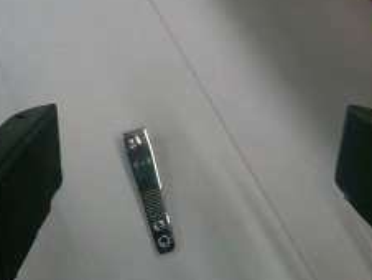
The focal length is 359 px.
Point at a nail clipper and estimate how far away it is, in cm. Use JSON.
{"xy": [148, 188], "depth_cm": 16.5}
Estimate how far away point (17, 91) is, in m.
0.190
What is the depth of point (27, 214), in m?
0.075
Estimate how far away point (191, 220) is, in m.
0.169
